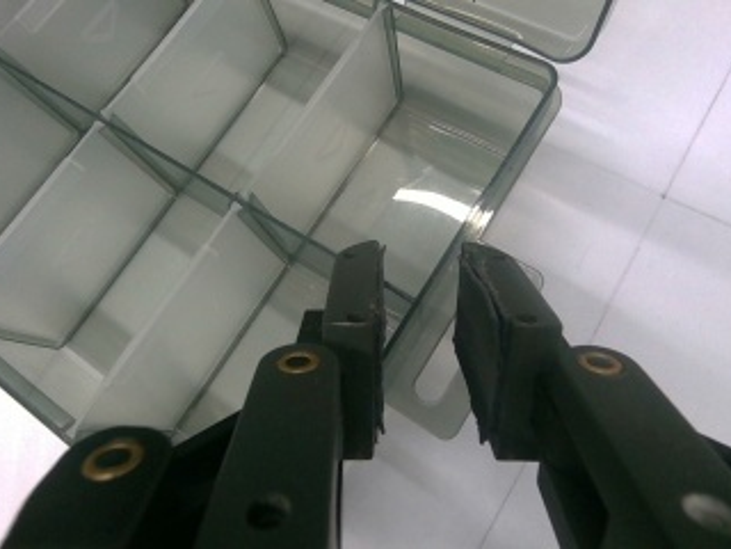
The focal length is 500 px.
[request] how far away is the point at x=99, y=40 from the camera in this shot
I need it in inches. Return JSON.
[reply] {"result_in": 6.7}
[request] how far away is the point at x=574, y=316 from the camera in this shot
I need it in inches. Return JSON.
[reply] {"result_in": 5.4}
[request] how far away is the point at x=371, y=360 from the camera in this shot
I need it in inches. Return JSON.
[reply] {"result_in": 3.0}
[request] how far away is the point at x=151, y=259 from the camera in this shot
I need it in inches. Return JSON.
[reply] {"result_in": 6.4}
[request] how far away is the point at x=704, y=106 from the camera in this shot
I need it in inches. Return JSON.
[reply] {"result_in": 5.9}
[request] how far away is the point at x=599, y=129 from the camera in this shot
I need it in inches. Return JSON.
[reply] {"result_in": 6.0}
